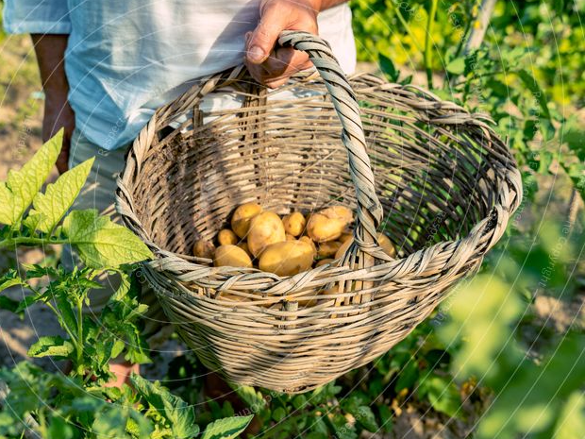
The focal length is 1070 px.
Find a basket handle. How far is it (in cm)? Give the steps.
Pixel: (348, 136)
Endpoints: (314, 36), (386, 259)
Size in the image = √((386 − 314)² + (259 − 36)²) = 234 px
Actual size ≈ 24.5 cm
Distance = focal length × actual size / size in the image = 1070 × 24.5 / 234 = 112.0 cm
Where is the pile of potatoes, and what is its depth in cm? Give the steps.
Pixel: (283, 239)
Endpoints: (192, 248), (387, 237)
Size in the image = √((387 − 192)² + (248 − 237)²) = 195 px
Actual size ≈ 25.3 cm
Distance = focal length × actual size / size in the image = 1070 × 25.3 / 195 = 138.8 cm
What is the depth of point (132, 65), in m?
1.40
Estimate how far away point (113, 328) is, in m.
1.16
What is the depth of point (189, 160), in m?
1.43
